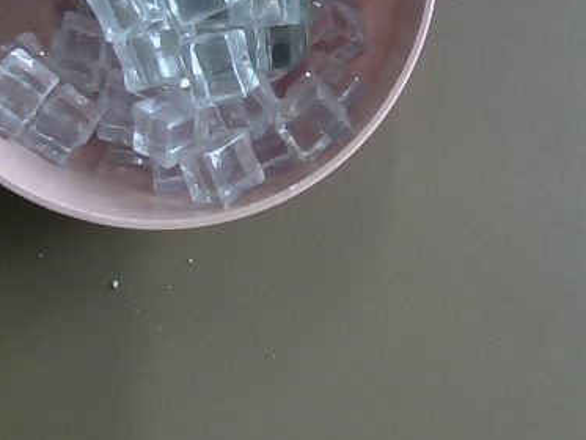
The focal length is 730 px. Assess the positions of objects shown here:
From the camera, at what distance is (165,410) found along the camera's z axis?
1.170 ft

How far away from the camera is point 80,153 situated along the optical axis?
30.4cm

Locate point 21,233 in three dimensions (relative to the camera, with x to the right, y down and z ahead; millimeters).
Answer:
(-130, 6, 351)

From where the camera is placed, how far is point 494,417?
36.3 cm

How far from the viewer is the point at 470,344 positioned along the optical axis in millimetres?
361

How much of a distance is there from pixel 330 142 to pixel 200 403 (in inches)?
6.13

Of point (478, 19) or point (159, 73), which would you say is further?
point (478, 19)

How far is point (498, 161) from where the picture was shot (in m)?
0.359

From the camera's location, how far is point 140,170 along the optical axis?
31.5cm

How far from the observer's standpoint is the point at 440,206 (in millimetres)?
358

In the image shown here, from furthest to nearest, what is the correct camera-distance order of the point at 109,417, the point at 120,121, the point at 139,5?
the point at 109,417 → the point at 120,121 → the point at 139,5

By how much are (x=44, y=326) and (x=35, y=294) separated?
16 mm

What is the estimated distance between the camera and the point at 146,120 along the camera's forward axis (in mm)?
278

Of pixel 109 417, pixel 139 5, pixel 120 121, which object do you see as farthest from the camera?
pixel 109 417

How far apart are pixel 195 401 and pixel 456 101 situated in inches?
7.69

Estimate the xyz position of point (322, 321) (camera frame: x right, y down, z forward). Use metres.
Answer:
(0.015, 0.050, 0.358)

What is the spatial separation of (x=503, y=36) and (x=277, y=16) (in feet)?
0.475

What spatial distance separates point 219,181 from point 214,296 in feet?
0.310

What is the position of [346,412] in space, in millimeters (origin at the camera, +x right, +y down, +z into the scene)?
(26, 95, 360)

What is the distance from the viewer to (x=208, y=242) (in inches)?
13.98

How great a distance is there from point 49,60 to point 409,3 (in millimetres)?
147

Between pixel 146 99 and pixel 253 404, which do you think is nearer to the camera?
pixel 146 99

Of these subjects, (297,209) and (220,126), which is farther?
(297,209)
